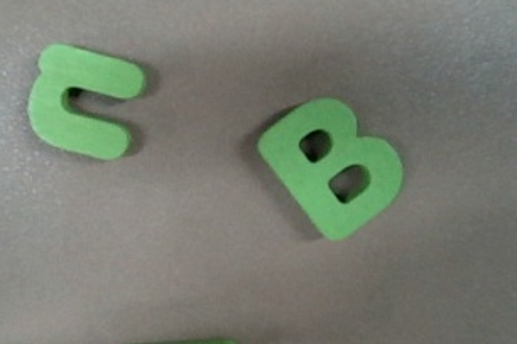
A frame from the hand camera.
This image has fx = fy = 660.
How wide is the small bright green foam letter near (326, 120), for grasping purposes? (Unit: m)
Answer:
Approximately 0.022 m.
Along the viewing direction, how far away is the small bright green foam letter near (326, 120)? (Unit: m)
Answer:
Approximately 0.150 m.
The small bright green foam letter near (326, 120) — how long is it? (Unit: m)
Answer:
Approximately 0.031 m.
